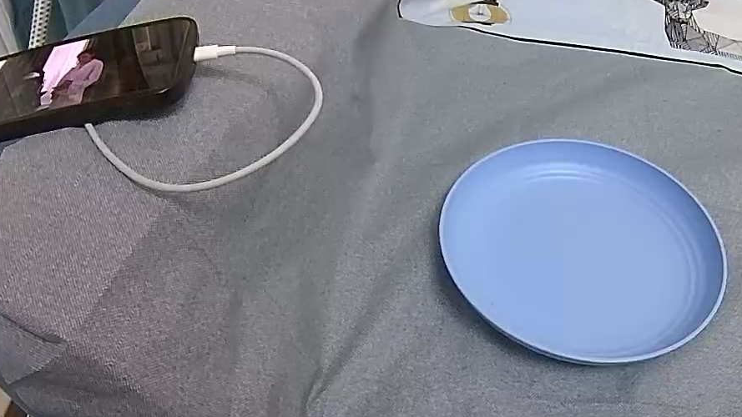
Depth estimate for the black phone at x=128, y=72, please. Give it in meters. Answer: about 0.274 meters
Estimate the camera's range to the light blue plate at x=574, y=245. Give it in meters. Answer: about 0.426 meters
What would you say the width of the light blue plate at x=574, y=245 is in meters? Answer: about 0.196 meters
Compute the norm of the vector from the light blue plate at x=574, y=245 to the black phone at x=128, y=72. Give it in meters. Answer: about 0.304 meters
